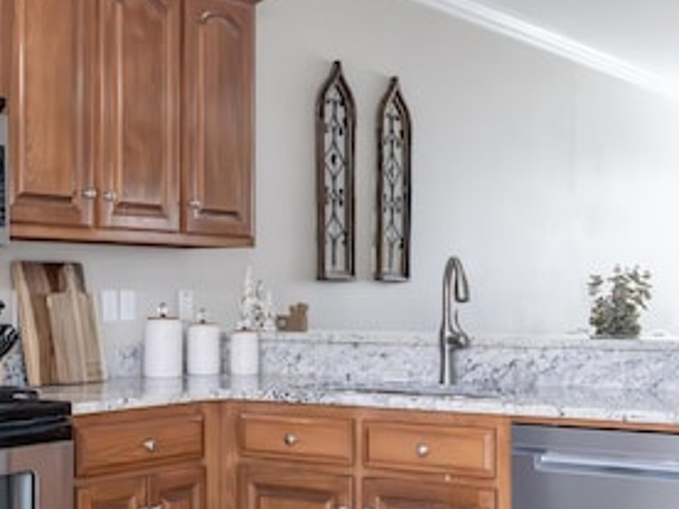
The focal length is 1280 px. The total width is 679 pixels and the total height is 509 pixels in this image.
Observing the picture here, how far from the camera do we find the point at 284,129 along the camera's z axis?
16.9 feet

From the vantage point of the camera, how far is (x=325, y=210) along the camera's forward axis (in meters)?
5.32

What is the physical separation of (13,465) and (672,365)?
1.83 meters

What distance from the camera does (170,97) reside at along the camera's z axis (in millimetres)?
4151

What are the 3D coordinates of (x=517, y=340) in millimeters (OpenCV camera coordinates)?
(541, 263, 3888)

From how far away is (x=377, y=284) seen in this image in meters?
5.68

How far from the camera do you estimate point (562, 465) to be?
3244 millimetres

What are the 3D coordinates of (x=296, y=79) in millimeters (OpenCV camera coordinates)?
(-176, -701, 5223)

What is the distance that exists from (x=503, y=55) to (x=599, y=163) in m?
1.41

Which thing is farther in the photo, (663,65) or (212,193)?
(663,65)

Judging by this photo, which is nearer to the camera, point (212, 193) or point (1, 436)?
point (1, 436)

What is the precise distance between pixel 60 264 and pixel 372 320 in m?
1.87

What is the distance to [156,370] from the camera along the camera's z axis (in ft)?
14.0

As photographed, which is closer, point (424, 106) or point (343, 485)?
point (343, 485)

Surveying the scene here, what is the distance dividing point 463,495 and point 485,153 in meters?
3.41

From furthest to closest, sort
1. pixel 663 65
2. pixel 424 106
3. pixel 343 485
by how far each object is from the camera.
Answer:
pixel 663 65 > pixel 424 106 > pixel 343 485

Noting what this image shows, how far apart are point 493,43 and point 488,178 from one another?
703 millimetres

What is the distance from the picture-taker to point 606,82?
317 inches

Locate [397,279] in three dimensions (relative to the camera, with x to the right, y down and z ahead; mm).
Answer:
(258, 113, 5752)

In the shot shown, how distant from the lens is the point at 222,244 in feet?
14.4

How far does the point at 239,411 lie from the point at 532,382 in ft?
2.93

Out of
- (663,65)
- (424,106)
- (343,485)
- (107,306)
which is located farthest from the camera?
(663,65)

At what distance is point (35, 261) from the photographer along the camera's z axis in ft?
13.3
